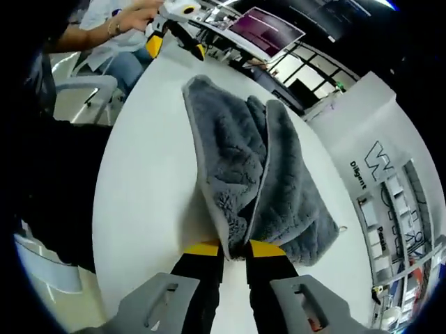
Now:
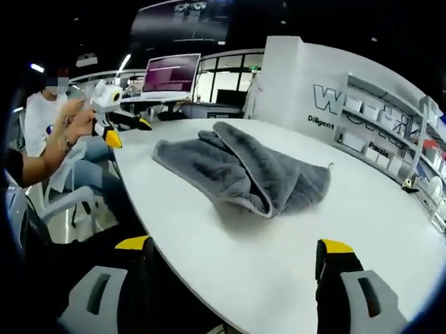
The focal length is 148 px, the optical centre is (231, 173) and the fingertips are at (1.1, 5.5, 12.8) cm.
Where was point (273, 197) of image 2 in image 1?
[259, 236]
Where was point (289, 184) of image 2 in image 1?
[293, 231]
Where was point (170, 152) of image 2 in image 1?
[204, 93]
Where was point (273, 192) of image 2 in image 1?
[265, 228]
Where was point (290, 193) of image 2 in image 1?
[285, 242]
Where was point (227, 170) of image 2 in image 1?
[243, 157]
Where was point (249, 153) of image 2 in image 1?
[281, 154]
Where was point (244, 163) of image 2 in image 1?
[268, 164]
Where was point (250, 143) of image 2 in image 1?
[292, 144]
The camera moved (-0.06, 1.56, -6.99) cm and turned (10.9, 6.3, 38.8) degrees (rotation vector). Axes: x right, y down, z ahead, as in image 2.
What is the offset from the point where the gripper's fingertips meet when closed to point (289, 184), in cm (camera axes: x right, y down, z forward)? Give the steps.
Match in image 1: (293, 231)
Lens distortion: too large to triangulate
Estimated depth: about 21.5 cm
Right of the camera: about 9.0 cm
Down from the camera: about 1.6 cm
From the fingertips = (right, down, depth) - fingertips = (9.0, 1.6, 21.5) - (1.1, 5.5, 12.8) = (7.9, -3.9, 8.7) cm
Between the fingers? no
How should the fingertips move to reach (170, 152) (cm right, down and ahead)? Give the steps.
Match in image 1: (204, 93)
Lens distortion: too large to triangulate
Estimated depth: about 31.1 cm
Right of the camera: about -13.7 cm
Down from the camera: about -5.0 cm
From the fingertips = (right, down, depth) - fingertips = (-13.7, -5.0, 31.1) - (1.1, 5.5, 12.8) = (-14.8, -10.5, 18.3) cm
Between the fingers? no
